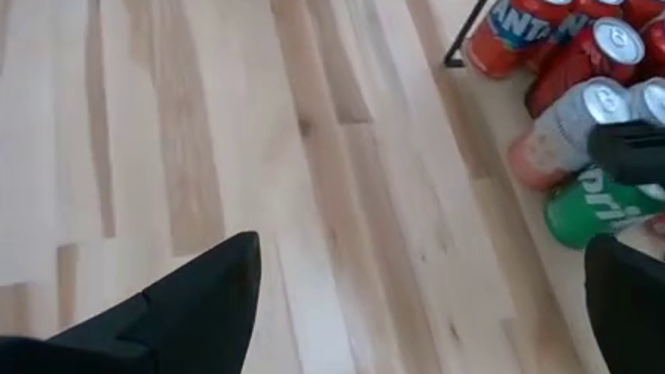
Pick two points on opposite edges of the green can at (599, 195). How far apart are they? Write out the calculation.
Physical size ≈ 6.1 cm
Opposite edges: (587, 168), (615, 230)
Size in pixels = √((615 - 587)² + (230 - 168)²) = 68 px
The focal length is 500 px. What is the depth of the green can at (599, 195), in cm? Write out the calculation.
Distance = focal length × physical size / size in pixels = 500 × 6.1 / 68 = 44.9 cm
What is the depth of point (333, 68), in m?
0.566
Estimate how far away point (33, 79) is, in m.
0.460
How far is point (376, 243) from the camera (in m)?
0.487
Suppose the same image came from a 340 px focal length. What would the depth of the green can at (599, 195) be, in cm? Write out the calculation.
Distance = focal length × physical size / size in pixels = 340 × 6.1 / 68 = 30.5 cm
